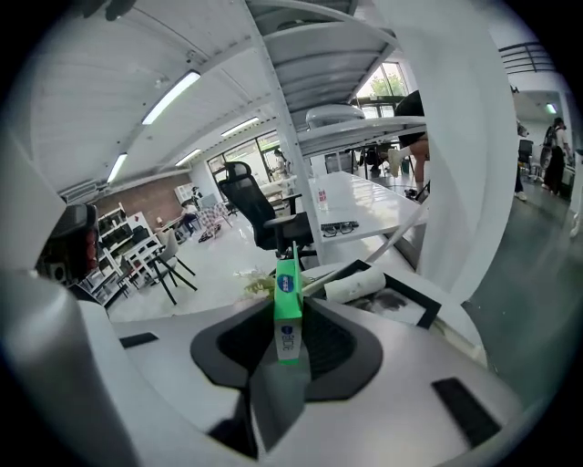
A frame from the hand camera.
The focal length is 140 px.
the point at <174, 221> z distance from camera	4.32 m
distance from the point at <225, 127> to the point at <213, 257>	3.79 m
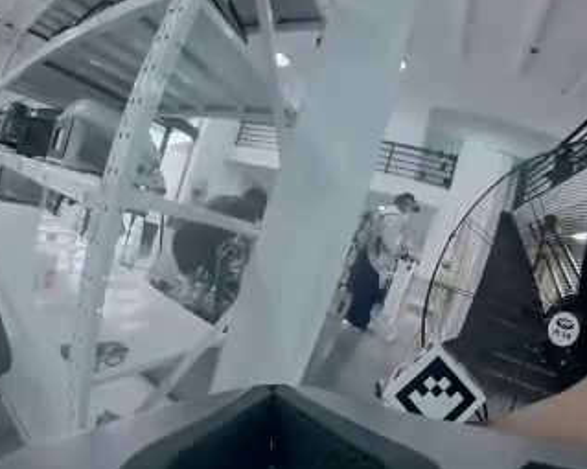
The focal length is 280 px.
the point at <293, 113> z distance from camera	0.89 m
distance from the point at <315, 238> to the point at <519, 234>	5.11 m
